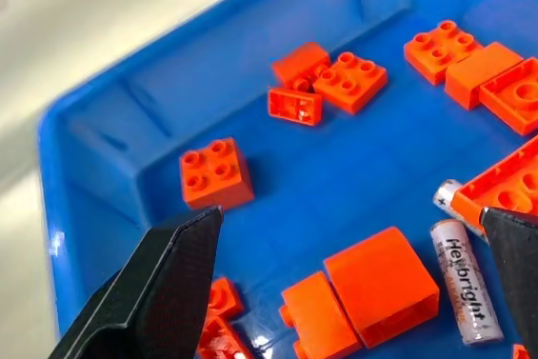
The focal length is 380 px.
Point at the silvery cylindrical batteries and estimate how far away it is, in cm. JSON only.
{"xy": [463, 282], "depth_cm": 14.4}
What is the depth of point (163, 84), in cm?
20.8
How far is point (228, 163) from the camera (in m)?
0.19
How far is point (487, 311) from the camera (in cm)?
13.7
